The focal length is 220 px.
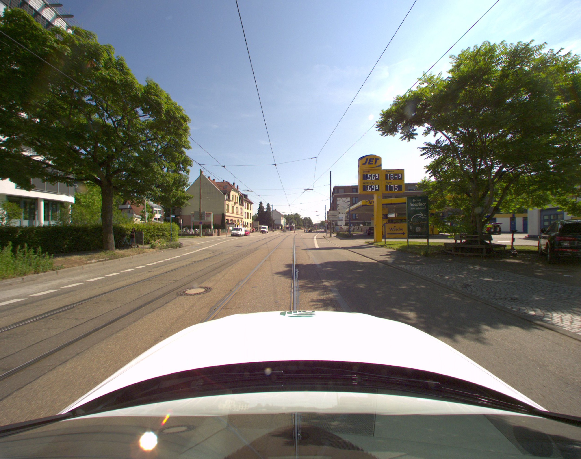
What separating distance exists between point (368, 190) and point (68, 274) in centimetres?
1970

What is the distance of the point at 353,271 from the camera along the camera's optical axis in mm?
7479

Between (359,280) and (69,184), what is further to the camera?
(69,184)

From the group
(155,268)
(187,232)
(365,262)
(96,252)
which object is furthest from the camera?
(187,232)

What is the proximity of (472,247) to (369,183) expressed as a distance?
10.7 metres

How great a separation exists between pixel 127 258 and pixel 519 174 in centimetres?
2012

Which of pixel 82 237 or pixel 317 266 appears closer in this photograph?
pixel 317 266

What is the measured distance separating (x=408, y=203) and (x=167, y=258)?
14213mm

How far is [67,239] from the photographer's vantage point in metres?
12.9

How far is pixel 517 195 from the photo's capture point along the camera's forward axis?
13016mm

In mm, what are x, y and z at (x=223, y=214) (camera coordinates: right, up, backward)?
(-18531, 3480, -56682)

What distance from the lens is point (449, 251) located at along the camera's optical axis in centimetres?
1108

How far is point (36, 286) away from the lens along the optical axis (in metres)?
5.91

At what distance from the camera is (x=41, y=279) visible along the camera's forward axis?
7026mm

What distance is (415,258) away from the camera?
1015 centimetres

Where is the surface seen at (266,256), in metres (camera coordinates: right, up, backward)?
(-1.53, -1.51, -11.71)

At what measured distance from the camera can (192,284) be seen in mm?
5890

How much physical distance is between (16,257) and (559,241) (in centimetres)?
1874

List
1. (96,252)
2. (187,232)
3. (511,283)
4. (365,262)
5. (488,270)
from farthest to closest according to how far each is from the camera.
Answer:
(187,232), (96,252), (365,262), (488,270), (511,283)

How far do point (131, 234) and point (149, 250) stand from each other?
3490 millimetres

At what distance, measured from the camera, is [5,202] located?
1372 cm

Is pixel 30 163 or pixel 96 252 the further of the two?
pixel 96 252

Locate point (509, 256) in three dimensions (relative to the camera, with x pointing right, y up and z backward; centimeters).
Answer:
(988, -127, -999)
